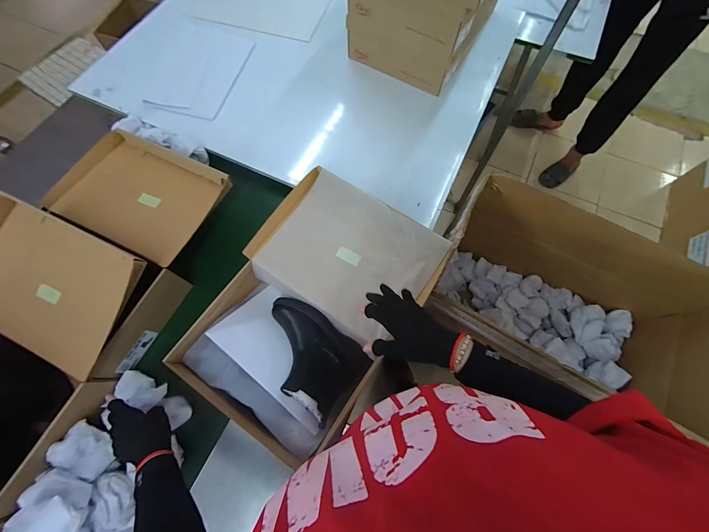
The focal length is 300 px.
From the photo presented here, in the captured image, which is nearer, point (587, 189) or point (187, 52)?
point (187, 52)

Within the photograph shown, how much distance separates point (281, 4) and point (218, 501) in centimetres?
212.5

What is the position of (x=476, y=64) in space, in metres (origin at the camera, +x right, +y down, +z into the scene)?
(0.411, -0.678, 1.019)

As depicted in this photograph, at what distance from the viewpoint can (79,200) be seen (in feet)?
2.421

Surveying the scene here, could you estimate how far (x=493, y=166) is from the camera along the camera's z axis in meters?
1.992

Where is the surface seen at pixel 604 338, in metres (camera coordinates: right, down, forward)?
(0.734, 0.212, 0.890)

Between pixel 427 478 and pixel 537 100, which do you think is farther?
pixel 537 100

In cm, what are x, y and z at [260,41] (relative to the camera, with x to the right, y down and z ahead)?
(-31.7, -75.6, 102.4)

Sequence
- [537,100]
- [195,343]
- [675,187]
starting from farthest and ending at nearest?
[537,100]
[675,187]
[195,343]

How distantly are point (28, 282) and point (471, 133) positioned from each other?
3.831 ft

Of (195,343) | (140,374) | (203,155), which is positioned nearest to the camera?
(195,343)

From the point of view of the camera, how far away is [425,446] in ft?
0.840

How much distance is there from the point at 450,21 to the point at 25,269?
1.148 metres

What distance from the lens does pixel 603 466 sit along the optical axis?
0.681ft

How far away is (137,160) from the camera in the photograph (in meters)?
0.780

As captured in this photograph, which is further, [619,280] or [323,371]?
[619,280]

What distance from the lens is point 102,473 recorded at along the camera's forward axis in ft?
1.977

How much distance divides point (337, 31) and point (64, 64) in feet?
3.463

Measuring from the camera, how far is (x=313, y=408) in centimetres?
58.5

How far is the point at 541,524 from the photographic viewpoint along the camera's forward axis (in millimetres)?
189

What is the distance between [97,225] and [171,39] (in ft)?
2.231

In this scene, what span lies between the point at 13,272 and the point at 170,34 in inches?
33.41

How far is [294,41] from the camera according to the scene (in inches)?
40.98
